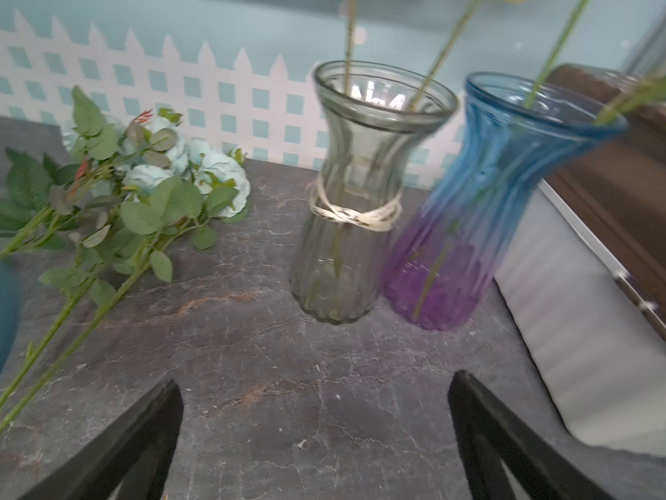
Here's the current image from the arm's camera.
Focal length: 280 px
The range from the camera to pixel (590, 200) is 11.1 in.
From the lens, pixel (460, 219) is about 10.0 in away.
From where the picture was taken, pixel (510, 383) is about 12.1 in away.
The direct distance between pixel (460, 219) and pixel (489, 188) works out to 1.3 in.
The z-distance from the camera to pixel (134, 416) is 2.9 in.
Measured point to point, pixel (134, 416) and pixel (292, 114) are 19.7 in apart.
